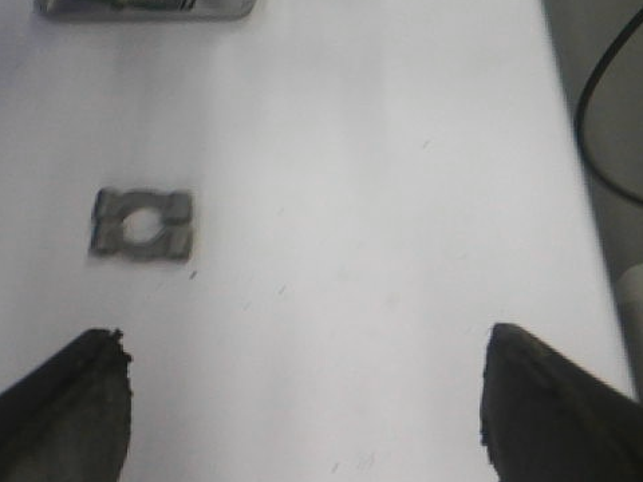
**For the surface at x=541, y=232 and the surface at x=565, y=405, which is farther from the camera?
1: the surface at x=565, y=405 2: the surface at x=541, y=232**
2

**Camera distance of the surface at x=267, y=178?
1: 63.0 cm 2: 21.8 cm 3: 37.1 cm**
3

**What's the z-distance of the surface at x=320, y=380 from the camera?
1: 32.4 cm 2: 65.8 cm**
1

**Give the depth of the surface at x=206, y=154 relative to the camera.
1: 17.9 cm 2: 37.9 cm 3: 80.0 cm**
2

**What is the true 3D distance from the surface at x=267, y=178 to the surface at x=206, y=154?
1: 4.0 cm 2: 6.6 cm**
1

